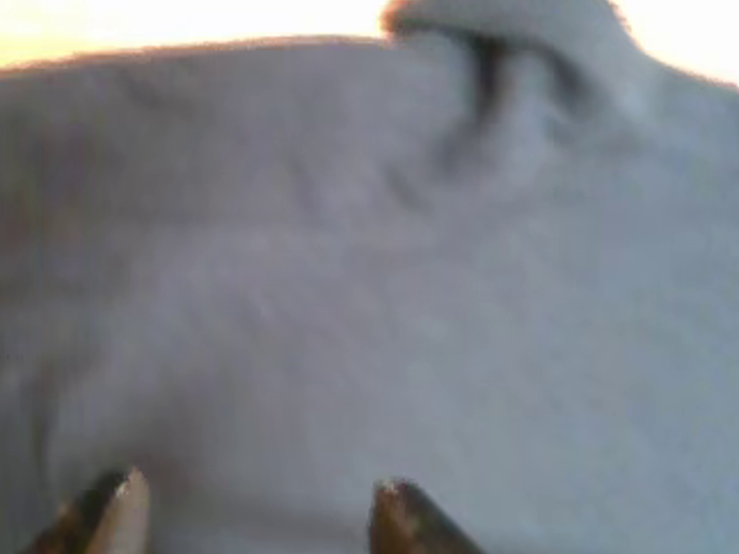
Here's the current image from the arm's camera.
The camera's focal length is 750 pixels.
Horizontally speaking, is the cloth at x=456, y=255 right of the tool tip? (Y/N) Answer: Y
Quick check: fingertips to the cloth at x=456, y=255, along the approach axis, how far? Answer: Measured along the approach axis, the fingertips are short of the cloth at x=456, y=255 by 9.0 cm.
